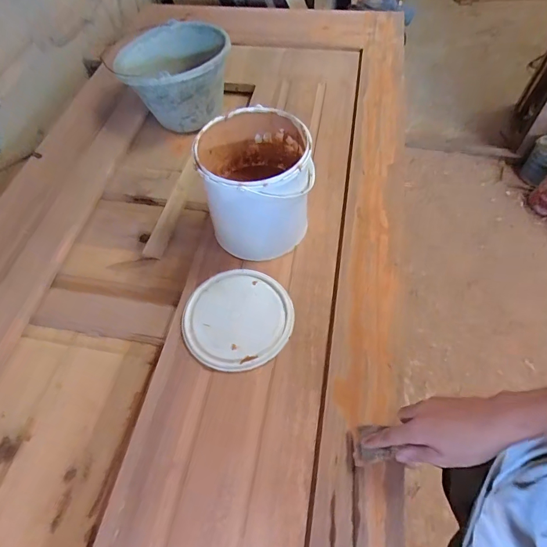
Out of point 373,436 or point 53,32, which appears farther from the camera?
point 53,32

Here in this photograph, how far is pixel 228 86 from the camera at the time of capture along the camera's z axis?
1026mm

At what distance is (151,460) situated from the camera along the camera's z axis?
52.1 cm

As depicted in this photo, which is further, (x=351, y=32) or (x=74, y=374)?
(x=351, y=32)

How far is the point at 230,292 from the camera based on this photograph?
649 mm

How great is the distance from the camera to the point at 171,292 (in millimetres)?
708

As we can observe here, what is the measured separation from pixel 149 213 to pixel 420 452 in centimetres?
67.1

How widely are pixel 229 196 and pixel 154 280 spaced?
0.255 meters

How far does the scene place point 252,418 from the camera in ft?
1.770

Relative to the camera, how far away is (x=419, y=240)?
6.166 feet

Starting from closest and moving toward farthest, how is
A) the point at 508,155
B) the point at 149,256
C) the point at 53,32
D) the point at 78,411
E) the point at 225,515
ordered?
the point at 225,515 < the point at 78,411 < the point at 149,256 < the point at 53,32 < the point at 508,155

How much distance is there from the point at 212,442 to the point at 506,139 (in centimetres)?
255.6

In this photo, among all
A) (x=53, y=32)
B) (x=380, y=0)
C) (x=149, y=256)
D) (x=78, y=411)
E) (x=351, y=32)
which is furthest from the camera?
(x=380, y=0)

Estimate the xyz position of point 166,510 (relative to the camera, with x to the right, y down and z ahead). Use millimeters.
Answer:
(-133, 296, 488)

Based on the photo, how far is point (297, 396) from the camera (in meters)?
0.555

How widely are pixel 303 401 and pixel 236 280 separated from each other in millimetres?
228

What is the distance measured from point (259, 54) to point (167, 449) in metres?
0.998

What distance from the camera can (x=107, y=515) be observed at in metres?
0.489

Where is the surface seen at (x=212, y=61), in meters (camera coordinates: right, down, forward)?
(-0.124, -0.435, 0.800)

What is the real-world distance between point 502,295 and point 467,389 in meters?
0.511

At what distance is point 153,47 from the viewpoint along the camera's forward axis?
0.968 m

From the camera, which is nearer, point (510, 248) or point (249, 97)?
point (249, 97)

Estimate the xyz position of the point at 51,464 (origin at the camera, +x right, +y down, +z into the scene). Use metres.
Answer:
(-0.318, 0.275, 0.561)
